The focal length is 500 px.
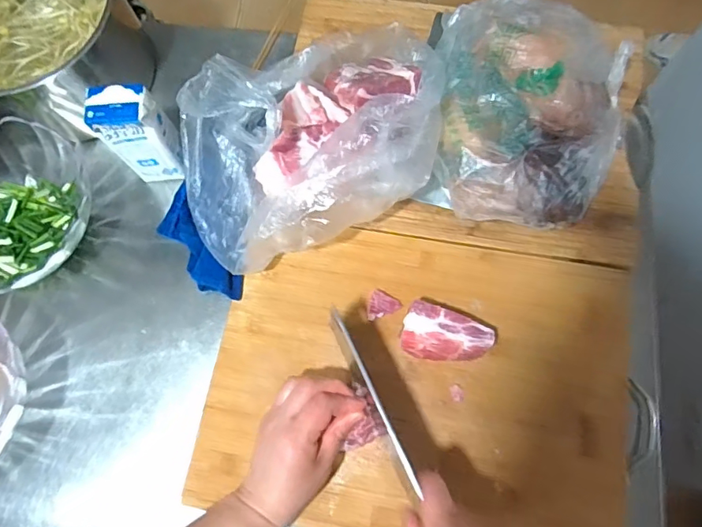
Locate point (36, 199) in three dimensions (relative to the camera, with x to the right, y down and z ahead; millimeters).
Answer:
(-364, -75, 585)

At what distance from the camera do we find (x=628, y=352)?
1.614 ft

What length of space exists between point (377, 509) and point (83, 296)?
1.282ft

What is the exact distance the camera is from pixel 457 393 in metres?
0.484

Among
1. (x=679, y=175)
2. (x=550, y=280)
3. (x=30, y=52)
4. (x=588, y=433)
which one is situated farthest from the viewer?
(x=679, y=175)

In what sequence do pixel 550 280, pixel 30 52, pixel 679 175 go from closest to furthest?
1. pixel 550 280
2. pixel 30 52
3. pixel 679 175

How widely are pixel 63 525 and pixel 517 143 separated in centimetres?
56.8

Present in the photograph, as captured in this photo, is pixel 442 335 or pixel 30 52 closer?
pixel 442 335

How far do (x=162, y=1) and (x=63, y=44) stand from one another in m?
1.389

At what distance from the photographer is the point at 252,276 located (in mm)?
535

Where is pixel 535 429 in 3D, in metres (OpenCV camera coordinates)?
(0.171, 0.154, 0.469)

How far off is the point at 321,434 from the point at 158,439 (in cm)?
18.7

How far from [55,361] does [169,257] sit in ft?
0.530

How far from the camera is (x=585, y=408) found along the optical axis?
1.540ft

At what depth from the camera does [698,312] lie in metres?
1.131

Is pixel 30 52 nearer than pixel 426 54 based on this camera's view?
No

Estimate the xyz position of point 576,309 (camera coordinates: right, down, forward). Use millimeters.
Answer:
(227, 46, 508)

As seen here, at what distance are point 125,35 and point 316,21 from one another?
0.252m

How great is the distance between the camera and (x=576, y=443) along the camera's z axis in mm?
462

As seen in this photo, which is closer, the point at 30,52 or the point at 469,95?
the point at 469,95

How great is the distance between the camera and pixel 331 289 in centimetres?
52.6

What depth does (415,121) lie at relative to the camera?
1.589 feet

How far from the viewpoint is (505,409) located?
47.5cm
